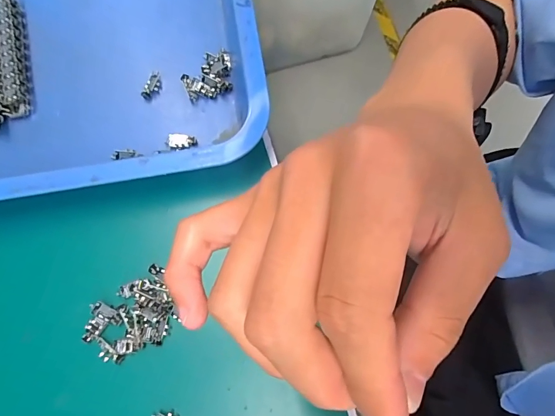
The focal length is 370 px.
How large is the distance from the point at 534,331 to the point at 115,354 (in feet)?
1.214

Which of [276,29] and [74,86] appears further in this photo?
[276,29]

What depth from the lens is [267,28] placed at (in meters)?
1.055

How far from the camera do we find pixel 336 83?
1177 mm

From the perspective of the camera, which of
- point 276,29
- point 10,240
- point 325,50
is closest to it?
point 10,240

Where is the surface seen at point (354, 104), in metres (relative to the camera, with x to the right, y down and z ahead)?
(0.235, -0.310, 1.154)

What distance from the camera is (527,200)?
1.082 feet

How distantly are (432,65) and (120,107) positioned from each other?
0.856ft

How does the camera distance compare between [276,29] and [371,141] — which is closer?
[371,141]

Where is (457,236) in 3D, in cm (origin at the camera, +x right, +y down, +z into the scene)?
(5.7, 0.9, 11.6)

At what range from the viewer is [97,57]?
13.63 inches

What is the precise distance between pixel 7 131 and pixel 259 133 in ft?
0.727

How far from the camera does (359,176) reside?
97mm

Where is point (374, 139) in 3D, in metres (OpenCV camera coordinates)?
(0.026, -0.018, 0.100)

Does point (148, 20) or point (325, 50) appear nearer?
point (148, 20)

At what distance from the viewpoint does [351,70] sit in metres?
1.210

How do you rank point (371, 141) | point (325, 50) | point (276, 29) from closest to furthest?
1. point (371, 141)
2. point (276, 29)
3. point (325, 50)

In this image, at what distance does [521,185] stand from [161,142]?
327mm

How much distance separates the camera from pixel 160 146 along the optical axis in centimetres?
32.5

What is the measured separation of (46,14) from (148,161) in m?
0.193

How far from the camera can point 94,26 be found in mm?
354

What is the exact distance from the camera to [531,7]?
0.264 meters

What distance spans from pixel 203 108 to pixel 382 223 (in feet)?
0.907
